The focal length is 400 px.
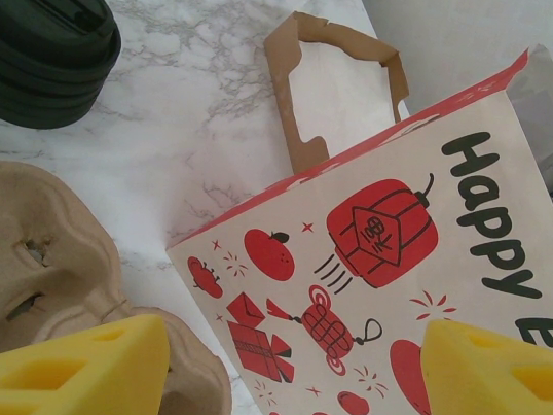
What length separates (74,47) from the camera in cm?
24.6

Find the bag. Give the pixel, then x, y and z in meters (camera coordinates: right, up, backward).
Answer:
(397, 276), at (0.058, -0.033, -0.189)

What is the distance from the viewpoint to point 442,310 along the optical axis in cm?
17.8

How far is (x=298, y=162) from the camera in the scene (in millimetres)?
430

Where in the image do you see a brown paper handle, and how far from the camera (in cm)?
[335, 80], 49.8 cm

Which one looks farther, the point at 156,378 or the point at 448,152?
the point at 448,152

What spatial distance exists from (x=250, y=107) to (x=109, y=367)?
38.6 cm

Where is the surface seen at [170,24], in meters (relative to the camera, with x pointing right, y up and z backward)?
(-0.104, 0.179, -0.398)

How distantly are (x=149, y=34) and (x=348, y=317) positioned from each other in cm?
31.7

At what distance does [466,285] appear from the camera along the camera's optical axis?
6.56 inches

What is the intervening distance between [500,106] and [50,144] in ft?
0.96

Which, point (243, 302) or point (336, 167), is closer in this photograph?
point (336, 167)

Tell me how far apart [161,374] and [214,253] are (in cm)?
19.1

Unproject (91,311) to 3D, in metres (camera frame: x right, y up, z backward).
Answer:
(-0.103, -0.058, -0.228)

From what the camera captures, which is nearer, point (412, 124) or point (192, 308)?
point (412, 124)

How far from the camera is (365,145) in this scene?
0.18 meters

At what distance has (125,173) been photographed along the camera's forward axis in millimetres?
326

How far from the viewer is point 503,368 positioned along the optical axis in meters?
0.07

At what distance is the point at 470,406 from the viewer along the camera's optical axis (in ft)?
0.23
